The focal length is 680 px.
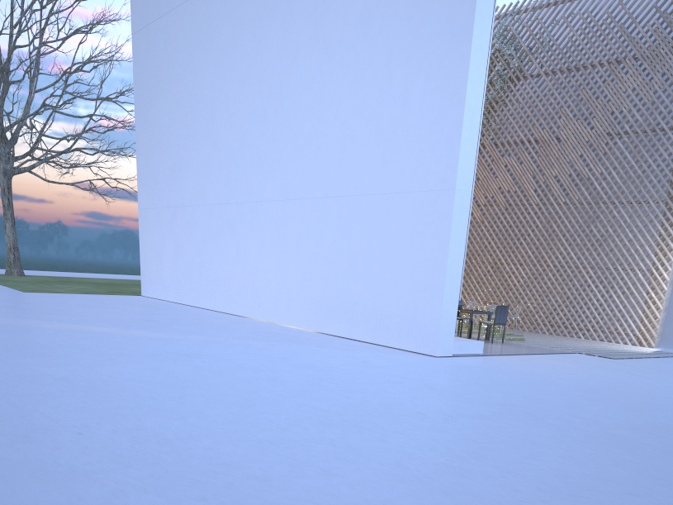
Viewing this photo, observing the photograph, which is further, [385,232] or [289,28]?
[289,28]

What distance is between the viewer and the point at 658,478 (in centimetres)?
266

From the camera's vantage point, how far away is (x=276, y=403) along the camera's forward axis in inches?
146

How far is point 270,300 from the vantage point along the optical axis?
8835 mm

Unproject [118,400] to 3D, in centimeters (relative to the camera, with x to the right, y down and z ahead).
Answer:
(-114, 73, 354)

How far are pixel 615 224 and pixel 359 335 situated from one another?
13.3ft

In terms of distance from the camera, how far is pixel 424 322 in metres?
6.49

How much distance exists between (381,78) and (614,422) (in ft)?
14.4

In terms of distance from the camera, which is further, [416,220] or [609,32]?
[609,32]

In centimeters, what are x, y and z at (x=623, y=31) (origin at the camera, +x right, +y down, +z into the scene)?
(343, -244, 970)

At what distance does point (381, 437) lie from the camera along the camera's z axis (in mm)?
3072

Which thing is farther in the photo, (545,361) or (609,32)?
(609,32)

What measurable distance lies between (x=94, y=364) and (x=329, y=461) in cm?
264

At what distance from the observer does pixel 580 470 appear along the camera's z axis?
270 cm

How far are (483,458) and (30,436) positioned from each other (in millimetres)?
1885

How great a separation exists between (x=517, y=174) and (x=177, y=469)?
29.4ft

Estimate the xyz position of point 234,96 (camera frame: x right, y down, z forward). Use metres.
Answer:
(-1.26, -1.77, 9.72)

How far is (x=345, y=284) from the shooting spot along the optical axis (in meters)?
7.55

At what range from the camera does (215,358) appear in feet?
17.6

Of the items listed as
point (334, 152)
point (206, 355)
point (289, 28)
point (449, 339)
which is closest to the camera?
point (206, 355)

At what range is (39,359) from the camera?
4.76 metres

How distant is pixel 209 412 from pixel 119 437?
65 cm

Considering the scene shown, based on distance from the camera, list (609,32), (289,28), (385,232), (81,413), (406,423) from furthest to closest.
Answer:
(609,32), (289,28), (385,232), (406,423), (81,413)
